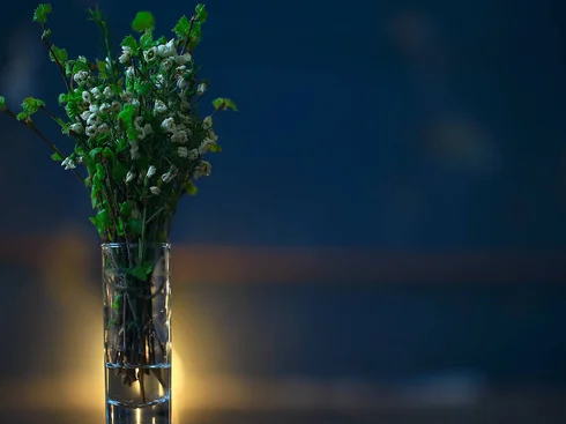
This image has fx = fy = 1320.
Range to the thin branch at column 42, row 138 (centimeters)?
87.2

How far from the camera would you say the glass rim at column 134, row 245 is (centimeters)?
84.1

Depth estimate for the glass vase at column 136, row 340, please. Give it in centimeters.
84.3

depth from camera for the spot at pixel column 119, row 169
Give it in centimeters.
83.6

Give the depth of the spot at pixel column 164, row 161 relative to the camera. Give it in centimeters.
84.7

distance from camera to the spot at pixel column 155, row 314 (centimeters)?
84.8

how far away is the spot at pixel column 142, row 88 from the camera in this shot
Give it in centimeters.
82.7

